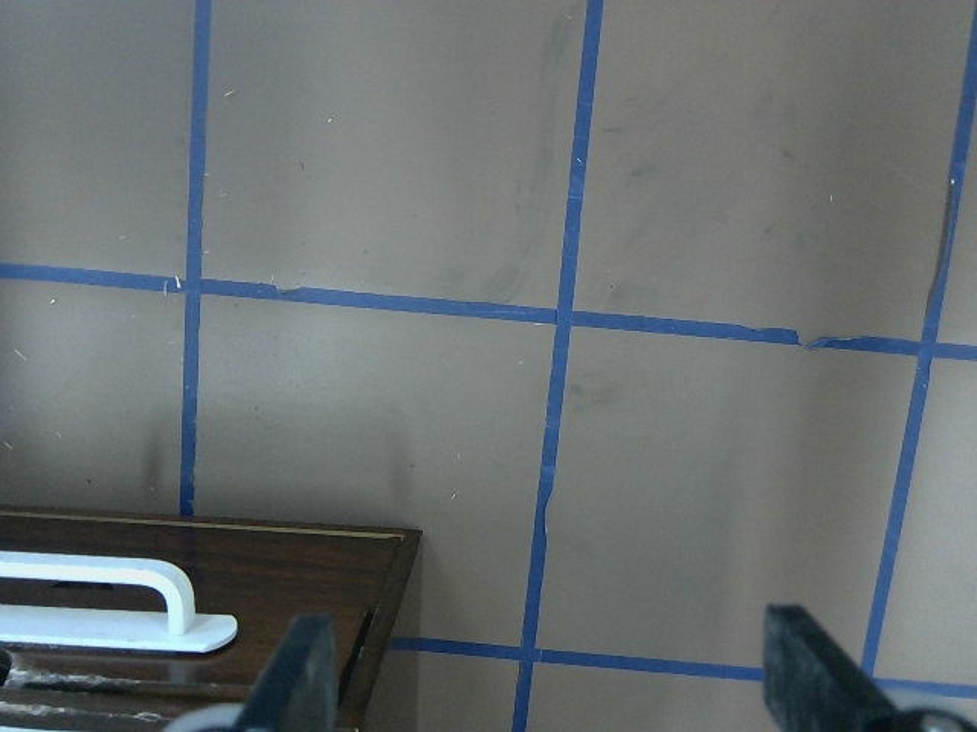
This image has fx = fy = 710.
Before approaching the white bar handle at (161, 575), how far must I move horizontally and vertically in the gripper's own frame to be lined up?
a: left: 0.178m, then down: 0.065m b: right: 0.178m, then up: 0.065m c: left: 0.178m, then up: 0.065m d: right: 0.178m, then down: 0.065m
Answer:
a: left: 0.178m, then down: 0.065m
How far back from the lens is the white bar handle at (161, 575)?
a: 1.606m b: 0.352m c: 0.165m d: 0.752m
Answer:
b: 0.352m
